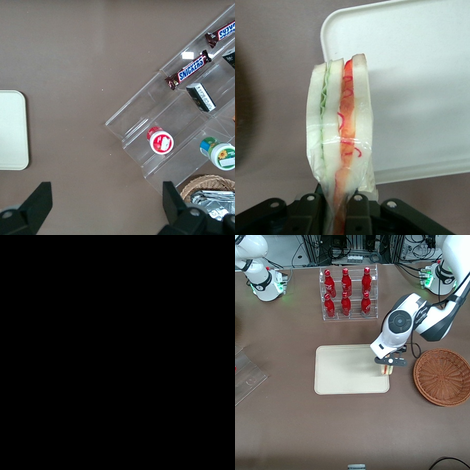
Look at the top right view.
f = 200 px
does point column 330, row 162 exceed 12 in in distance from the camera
no
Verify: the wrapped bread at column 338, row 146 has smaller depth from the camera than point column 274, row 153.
yes
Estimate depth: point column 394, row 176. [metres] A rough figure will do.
0.33 m
